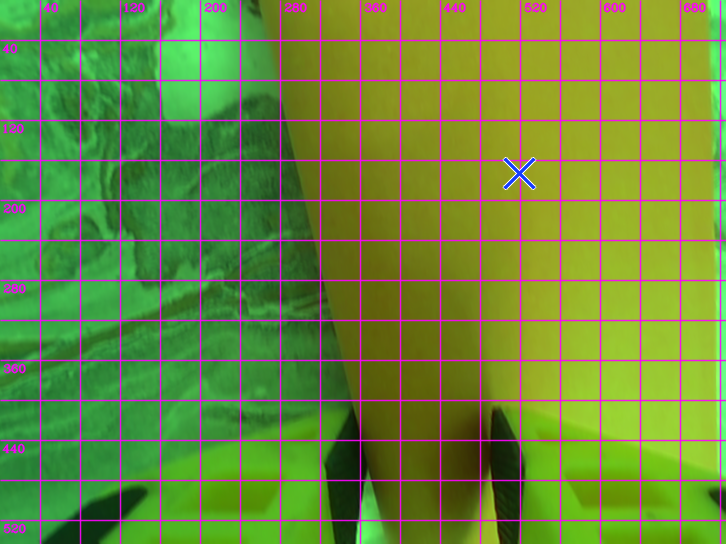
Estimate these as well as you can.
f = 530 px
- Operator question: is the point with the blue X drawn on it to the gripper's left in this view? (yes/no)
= No
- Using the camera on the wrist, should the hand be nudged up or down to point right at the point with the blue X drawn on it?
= up
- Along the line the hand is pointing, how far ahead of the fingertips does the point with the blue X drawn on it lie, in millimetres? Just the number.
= 18
